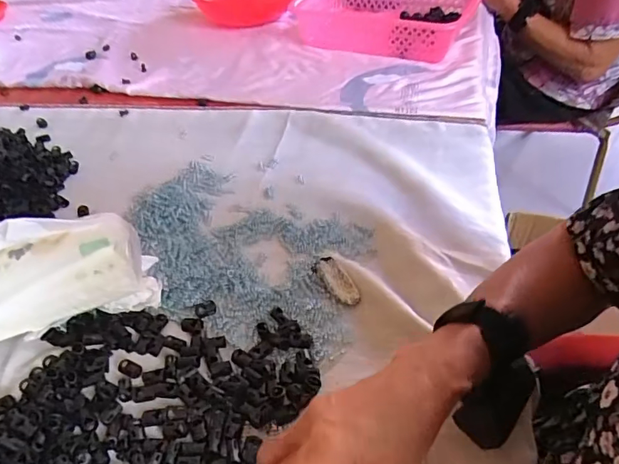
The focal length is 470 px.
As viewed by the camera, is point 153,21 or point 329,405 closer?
point 329,405

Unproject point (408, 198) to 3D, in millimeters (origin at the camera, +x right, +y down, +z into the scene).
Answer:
(113, -39, 555)

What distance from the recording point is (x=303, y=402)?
0.383m

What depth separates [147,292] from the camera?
456 millimetres

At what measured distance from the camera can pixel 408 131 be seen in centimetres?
67.2

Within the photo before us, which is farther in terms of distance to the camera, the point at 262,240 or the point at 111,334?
the point at 262,240

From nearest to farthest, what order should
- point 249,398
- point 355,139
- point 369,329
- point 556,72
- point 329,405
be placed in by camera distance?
point 329,405
point 249,398
point 369,329
point 355,139
point 556,72

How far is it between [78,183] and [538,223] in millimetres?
821

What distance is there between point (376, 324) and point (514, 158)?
3.513ft

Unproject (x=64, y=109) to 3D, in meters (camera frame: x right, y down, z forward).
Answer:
(-0.406, -0.202, 0.767)

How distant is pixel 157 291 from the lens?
45.6 centimetres

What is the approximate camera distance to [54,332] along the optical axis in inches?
17.27

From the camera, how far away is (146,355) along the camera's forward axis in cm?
42.9

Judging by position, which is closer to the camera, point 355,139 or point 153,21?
point 355,139

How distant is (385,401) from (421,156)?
400mm

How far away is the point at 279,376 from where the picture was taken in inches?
15.81

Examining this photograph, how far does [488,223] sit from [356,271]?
0.165 meters

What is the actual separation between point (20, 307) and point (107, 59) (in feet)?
1.988

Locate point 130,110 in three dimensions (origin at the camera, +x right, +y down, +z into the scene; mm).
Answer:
(-288, -195, 750)

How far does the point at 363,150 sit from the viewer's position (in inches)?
24.76

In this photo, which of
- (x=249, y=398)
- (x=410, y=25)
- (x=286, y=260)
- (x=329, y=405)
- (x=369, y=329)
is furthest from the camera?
(x=410, y=25)

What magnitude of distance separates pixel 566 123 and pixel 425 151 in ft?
1.895

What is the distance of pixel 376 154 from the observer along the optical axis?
621 mm
